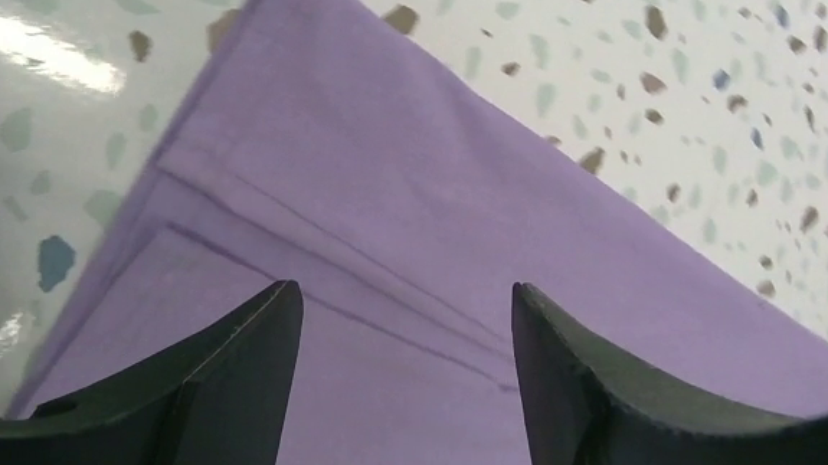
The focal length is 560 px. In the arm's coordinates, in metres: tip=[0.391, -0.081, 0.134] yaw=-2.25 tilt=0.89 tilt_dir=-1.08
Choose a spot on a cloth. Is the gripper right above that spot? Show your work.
Cloth: pixel (329, 160)
Spot straight below the gripper: (299, 242)
Gap right in the picture ≈ 0.014 m
Gap up in the picture ≈ 0.037 m
Picture right, in the arm's axes = (cos(yaw), sin(yaw)) = (cos(-2.25), sin(-2.25)) = (-0.628, -0.778)
Picture up, in the arm's axes = (-sin(yaw), cos(yaw)) = (0.778, -0.628)
Move = gap right * picture right + gap up * picture up = 0.014 * (-0.628, -0.778) + 0.037 * (0.778, -0.628) = (0.020, -0.034) m
Goal = tip + move = (0.391, -0.081) + (0.020, -0.034) = (0.411, -0.115) m
Distance to move = sqrt(0.020^2 + (-0.034)^2) = 0.039 m
Lined up (within 0.02 m)? 0.039 >= 0.02, so no
